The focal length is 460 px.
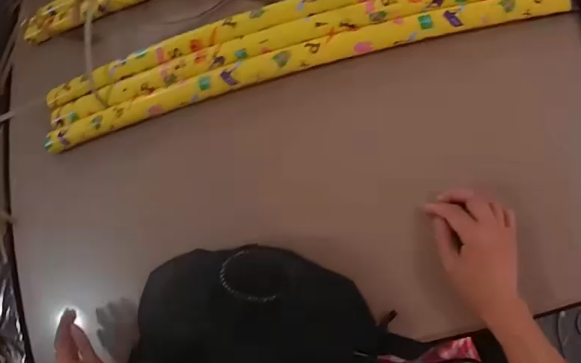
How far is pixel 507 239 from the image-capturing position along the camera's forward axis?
0.41 metres

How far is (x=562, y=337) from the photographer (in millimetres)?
1045

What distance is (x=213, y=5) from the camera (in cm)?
57.2

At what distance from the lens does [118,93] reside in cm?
56.0

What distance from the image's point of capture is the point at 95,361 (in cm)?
47.0

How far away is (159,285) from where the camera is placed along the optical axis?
49.5cm

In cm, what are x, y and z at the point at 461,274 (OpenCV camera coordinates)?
(16.4, 9.2, 42.0)

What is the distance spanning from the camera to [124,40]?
0.62 m

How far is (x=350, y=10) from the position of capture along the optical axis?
493 mm

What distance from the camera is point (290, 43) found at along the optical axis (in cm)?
50.5
